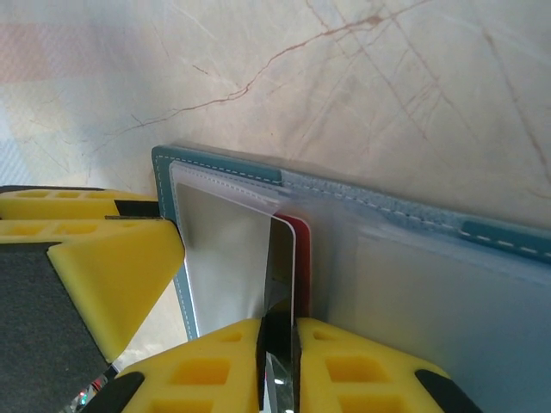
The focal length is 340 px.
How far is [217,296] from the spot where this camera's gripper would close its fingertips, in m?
0.033

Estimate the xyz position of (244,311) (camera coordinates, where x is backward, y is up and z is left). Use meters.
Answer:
(-0.108, -0.033, 0.008)

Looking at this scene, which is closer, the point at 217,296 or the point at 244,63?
the point at 244,63

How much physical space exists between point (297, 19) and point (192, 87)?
1.66 inches

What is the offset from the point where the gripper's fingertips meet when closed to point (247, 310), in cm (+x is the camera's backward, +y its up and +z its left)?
(-1.4, 0.3, 0.9)

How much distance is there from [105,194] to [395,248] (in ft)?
0.377

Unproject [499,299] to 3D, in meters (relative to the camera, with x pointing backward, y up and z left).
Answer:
(-0.057, -0.016, -0.039)

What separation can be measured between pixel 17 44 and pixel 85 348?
0.625 ft

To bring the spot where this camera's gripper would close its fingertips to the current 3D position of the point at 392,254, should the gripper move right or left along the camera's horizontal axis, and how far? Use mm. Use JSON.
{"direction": "right", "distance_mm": 23}

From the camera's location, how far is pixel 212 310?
0.124m

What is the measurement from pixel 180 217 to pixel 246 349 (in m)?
0.061

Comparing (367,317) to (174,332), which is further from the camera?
(174,332)

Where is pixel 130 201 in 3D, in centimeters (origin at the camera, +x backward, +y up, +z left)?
(-12.9, 0.2, 5.4)

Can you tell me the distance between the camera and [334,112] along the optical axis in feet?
0.235

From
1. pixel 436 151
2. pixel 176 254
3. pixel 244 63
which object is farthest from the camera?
pixel 176 254

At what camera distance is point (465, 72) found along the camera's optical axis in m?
0.054

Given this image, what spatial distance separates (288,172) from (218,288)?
0.174ft

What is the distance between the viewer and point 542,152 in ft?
0.166

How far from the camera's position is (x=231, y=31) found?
83 millimetres

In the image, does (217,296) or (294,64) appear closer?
(294,64)

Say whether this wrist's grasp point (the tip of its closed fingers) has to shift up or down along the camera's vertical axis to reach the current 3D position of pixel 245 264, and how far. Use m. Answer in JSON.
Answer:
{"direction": "up", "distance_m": 0.018}

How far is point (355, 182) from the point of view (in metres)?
0.075

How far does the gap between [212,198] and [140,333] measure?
0.578ft

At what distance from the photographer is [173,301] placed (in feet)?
0.564

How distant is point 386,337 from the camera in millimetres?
75

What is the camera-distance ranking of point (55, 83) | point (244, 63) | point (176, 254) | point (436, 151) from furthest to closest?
point (55, 83), point (176, 254), point (244, 63), point (436, 151)

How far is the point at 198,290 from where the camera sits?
127mm
